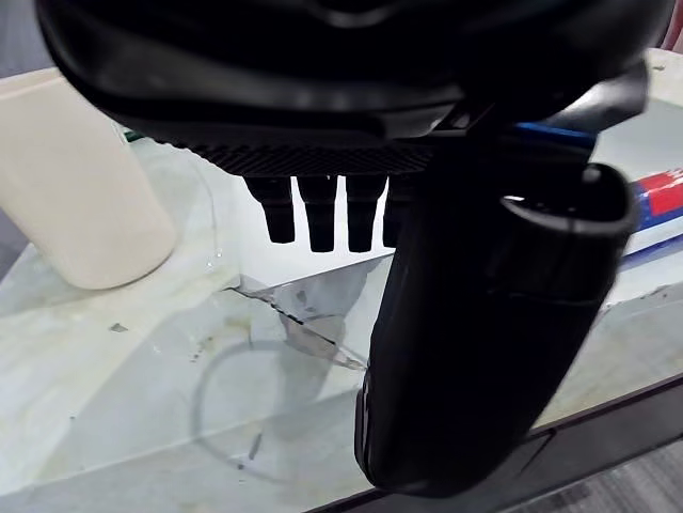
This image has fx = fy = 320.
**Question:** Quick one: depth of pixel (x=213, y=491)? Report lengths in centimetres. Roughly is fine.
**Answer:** 17 cm.

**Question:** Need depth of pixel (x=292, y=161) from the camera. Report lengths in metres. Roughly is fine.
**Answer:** 0.07 m.

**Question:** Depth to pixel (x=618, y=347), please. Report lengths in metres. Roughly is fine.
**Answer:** 0.19 m.

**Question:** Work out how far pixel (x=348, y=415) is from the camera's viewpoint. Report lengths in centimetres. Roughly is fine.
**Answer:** 16 cm.

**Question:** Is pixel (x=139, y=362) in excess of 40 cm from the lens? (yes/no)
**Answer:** No.

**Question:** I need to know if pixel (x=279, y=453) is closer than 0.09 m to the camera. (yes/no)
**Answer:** No.

